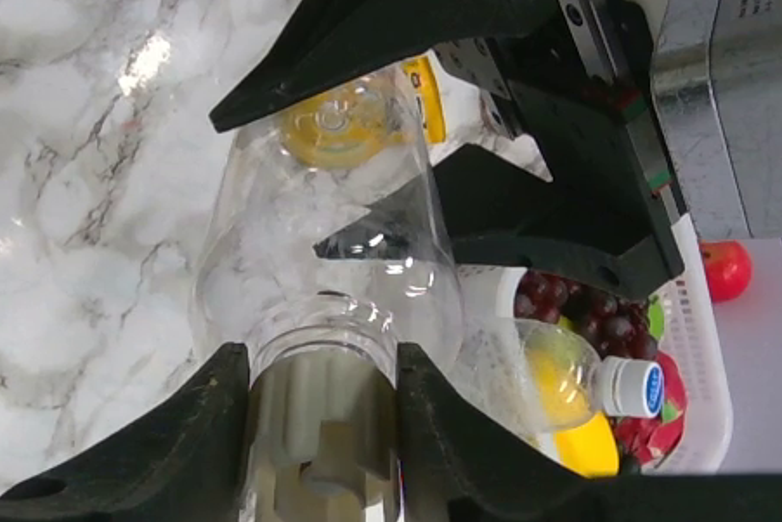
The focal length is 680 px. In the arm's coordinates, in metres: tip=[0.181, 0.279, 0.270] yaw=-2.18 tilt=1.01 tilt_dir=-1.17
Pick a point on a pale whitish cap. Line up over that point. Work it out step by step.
Pale whitish cap: pixel (316, 458)
Spot straight below the gripper: (321, 360)
Gap right in the picture ≈ -0.018 m
Gap up in the picture ≈ -0.013 m
Picture right, in the arm's axes = (cos(yaw), sin(yaw)) = (cos(-2.18), sin(-2.18)) = (-0.572, -0.820)
Picture up, in the arm's axes = (-sin(yaw), cos(yaw)) = (0.820, -0.572)
Move = gap right * picture right + gap up * picture up = -0.018 * (-0.572, -0.820) + (-0.013) * (0.820, -0.572) = (0.000, 0.022) m
Goal = tip + move = (0.181, 0.279) + (0.000, 0.022) = (0.181, 0.301) m
Distance to move = sqrt(0.000^2 + 0.022^2) = 0.022 m
Lined up to begin with (within 0.02 m)? 0.022 >= 0.02, so no
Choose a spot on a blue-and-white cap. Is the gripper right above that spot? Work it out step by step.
Blue-and-white cap: pixel (635, 384)
Spot straight below the gripper: (321, 360)
Gap right in the picture ≈ 0.245 m
Gap up in the picture ≈ -0.056 m
Picture right, in the arm's axes = (cos(yaw), sin(yaw)) = (cos(-2.18), sin(-2.18)) = (-0.572, -0.820)
Picture up, in the arm's axes = (-sin(yaw), cos(yaw)) = (0.820, -0.572)
Move = gap right * picture right + gap up * picture up = 0.245 * (-0.572, -0.820) + (-0.056) * (0.820, -0.572) = (-0.186, -0.169) m
Goal = tip + move = (0.181, 0.279) + (-0.186, -0.169) = (-0.005, 0.110) m
Distance to move = sqrt((-0.186)^2 + (-0.169)^2) = 0.251 m
Lined up (within 0.02 m)? 0.251 >= 0.02, so no
